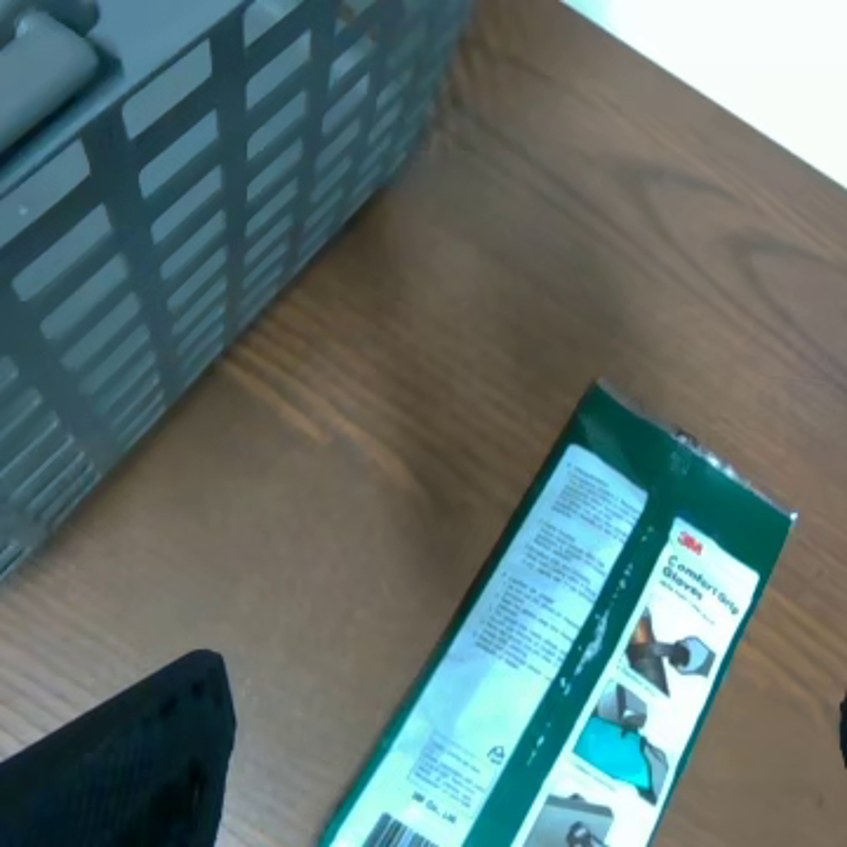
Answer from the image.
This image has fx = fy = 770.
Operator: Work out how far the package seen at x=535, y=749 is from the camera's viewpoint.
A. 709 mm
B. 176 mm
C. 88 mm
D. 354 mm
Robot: D.
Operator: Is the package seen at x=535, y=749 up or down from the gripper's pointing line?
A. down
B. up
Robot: A.
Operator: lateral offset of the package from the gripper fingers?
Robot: 2 mm right.
